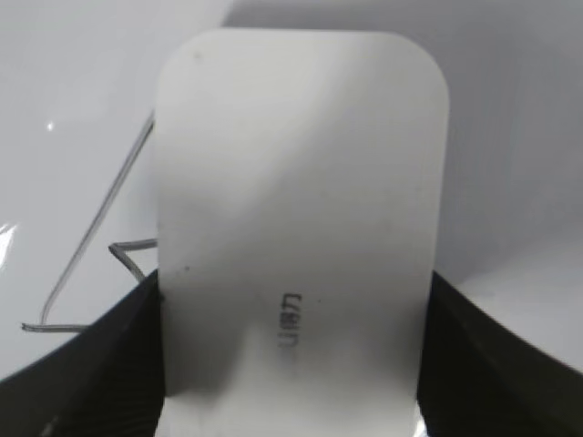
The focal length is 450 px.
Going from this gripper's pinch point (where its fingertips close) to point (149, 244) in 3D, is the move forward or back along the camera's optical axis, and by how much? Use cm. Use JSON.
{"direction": "forward", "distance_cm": 3.1}

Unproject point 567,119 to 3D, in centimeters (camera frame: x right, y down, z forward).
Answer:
(7.5, -2.3, 12.4)

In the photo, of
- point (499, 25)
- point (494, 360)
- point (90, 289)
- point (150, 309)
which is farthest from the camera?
point (90, 289)

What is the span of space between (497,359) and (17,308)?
6.51 inches

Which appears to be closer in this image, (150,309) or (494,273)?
(150,309)

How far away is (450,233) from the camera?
13.7cm

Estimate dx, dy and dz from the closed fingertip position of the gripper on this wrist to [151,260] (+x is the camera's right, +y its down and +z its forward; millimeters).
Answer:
(-48, -5, 33)

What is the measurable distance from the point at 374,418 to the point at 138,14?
0.127 meters

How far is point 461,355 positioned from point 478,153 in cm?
6.7

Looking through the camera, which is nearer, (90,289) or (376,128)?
(376,128)

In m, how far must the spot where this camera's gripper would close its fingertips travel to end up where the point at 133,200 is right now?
0.065

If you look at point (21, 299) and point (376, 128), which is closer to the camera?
point (376, 128)

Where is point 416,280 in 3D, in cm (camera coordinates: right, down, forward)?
(2.6, 1.7, 9.6)

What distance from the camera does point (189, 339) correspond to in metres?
0.101

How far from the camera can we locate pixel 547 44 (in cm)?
12.0

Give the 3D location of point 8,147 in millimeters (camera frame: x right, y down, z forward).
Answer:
(-95, -18, 151)

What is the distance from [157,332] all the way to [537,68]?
0.387 ft

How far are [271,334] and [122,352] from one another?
0.105 ft

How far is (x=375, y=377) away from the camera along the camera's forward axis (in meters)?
0.101

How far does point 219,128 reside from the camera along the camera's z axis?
9.2 centimetres

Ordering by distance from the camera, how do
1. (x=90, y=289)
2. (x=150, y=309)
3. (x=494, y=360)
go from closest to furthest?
(x=494, y=360) < (x=150, y=309) < (x=90, y=289)

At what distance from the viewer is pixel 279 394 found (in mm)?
102

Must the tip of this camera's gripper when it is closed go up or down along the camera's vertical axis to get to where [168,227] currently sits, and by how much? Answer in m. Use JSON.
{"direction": "up", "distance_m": 0.020}

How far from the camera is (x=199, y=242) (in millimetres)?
96

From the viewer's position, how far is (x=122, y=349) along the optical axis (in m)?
0.081

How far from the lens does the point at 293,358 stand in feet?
0.329

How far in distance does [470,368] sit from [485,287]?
6.8cm
